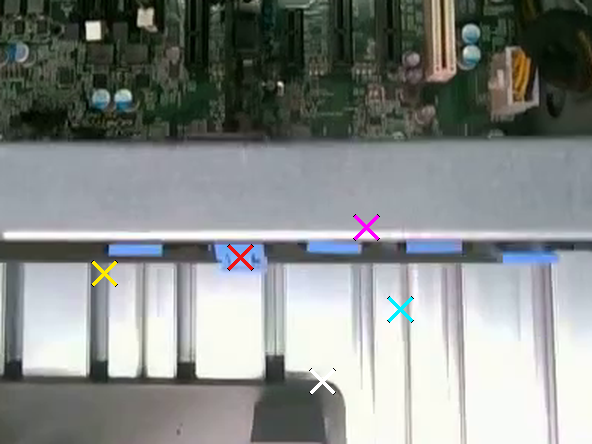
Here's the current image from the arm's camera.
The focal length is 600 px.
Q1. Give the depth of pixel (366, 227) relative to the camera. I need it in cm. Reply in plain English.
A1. By my estimate, pixel (366, 227) is 10.1 cm from the camera.

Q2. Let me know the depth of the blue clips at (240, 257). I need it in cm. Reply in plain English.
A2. The blue clips at (240, 257) have a depth from the camera of 13.7 cm.

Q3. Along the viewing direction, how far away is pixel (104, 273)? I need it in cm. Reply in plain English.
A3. The camera is separated from pixel (104, 273) by 27.0 cm.

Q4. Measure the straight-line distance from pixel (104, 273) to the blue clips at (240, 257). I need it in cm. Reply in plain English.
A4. The estimated distance from the blue clips at (240, 257) to pixel (104, 273) is 15.3 cm.

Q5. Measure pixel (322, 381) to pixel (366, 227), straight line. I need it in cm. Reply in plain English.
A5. A string stretched from pixel (322, 381) to pixel (366, 227) would measure 18.3 cm.

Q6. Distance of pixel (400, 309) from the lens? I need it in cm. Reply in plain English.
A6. The camera depth at pixel (400, 309) is 26.9 cm.

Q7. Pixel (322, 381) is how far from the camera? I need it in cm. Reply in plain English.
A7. From the lens, pixel (322, 381) is about 27.0 cm away.

